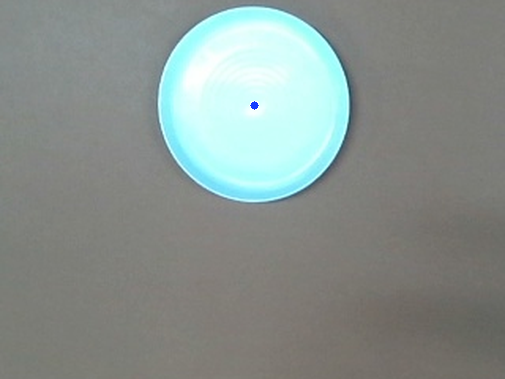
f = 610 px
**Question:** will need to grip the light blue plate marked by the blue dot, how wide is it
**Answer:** 19 centimeters.

